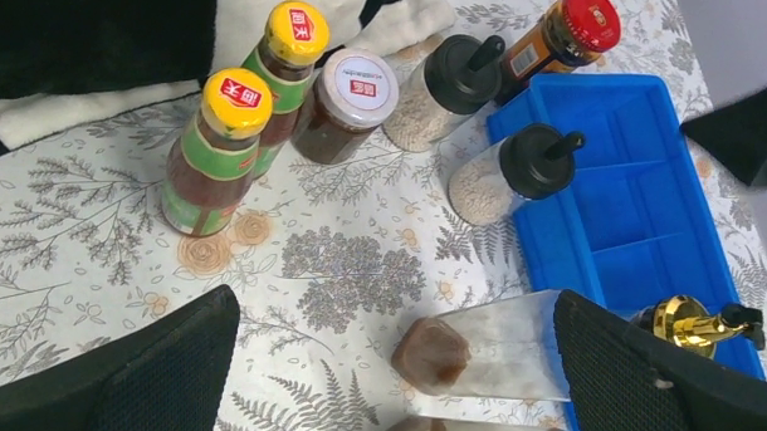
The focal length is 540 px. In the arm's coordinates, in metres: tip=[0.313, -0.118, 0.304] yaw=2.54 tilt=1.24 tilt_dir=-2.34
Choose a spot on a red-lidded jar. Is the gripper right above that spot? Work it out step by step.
Red-lidded jar: at (573, 35)
Where the gripper would land: (223, 364)
Gap right in the picture ≈ 0.248 m
Gap up in the picture ≈ 0.285 m
Picture right, in the arm's axes = (cos(yaw), sin(yaw)) = (cos(2.54), sin(2.54)) = (-0.824, 0.566)
Picture up, in the arm's axes = (-sin(yaw), cos(yaw)) = (-0.566, -0.824)
Move = gap right · picture right + gap up · picture up = 0.248 · (-0.824, 0.566) + 0.285 · (-0.566, -0.824) = (-0.366, -0.094) m
New position = tip + move = (0.313, -0.118) + (-0.366, -0.094) = (-0.053, -0.212) m
Length of the move = √((-0.366)² + (-0.094)²) = 0.378 m
Lined up (within 0.02 m)? 0.378 ≥ 0.02, so no
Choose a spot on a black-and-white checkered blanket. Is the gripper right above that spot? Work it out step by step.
Black-and-white checkered blanket: at (52, 23)
Where the gripper would land: (223, 364)
Gap right in the picture ≈ -0.133 m
Gap up in the picture ≈ 0.179 m
Picture right, in the arm's axes = (cos(yaw), sin(yaw)) = (cos(2.54), sin(2.54)) = (-0.824, 0.566)
Picture up, in the arm's axes = (-sin(yaw), cos(yaw)) = (-0.566, -0.824)
Move = gap right · picture right + gap up · picture up = -0.133 · (-0.824, 0.566) + 0.179 · (-0.566, -0.824) = (0.008, -0.223) m
New position = tip + move = (0.313, -0.118) + (0.008, -0.223) = (0.321, -0.341) m
Length of the move = √(0.008² + (-0.223)²) = 0.223 m
Lined up (within 0.02 m)? 0.223 ≥ 0.02, so no
